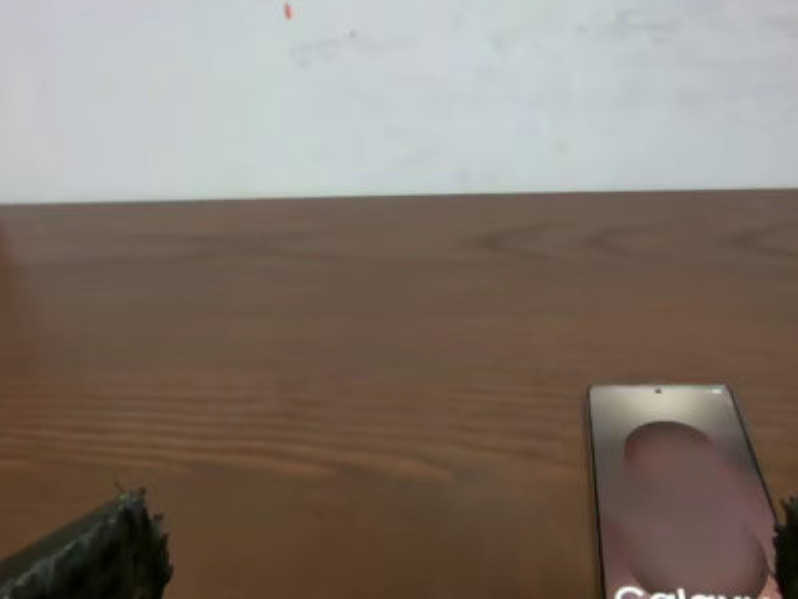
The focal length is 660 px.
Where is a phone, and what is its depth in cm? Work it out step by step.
Location: (684, 517)
Edges: (597, 533), (774, 520)
Apparent span = √((774 − 597)² + (533 − 520)²) = 177 px
Physical span ≈ 7.6 cm
Depth = focal length × physical span ÷ apparent span = 660 × 7.6 ÷ 177 = 28.3 cm
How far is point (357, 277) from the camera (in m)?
0.49
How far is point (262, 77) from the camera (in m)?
0.57
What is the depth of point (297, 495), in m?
0.32
